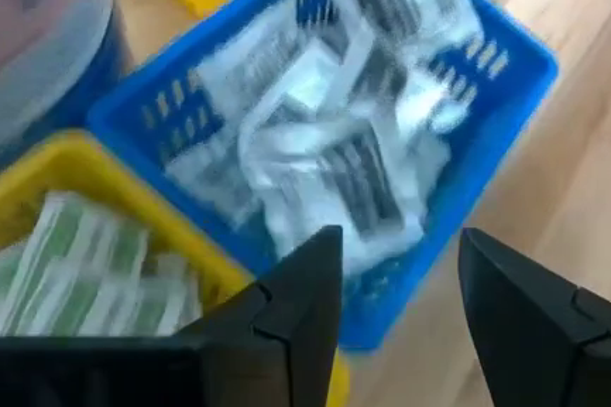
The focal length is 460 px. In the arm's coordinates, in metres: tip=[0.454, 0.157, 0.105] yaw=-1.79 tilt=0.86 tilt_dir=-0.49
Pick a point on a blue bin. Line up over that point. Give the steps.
Blue bin: pixel (503, 45)
Going straight down, the gripper lands at: (355, 297)
Error right in the image ≈ 0.064 m
Error up in the image ≈ 0.113 m
Image right, in the arm's axes = (cos(yaw), sin(yaw)) = (cos(-1.79), sin(-1.79)) = (-0.217, -0.976)
Image up, in the arm's axes = (-sin(yaw), cos(yaw)) = (0.976, -0.217)
Move = error right * image right + error up * image up = 0.064 * (-0.217, -0.976) + 0.113 * (0.976, -0.217) = (0.096, -0.087) m
Goal = tip + move = (0.454, 0.157) + (0.096, -0.087) = (0.550, 0.070) m
Distance to move = sqrt(0.096^2 + (-0.087)^2) = 0.130 m
Already lined up (within 0.02 m)? 0.130 >= 0.02, so no
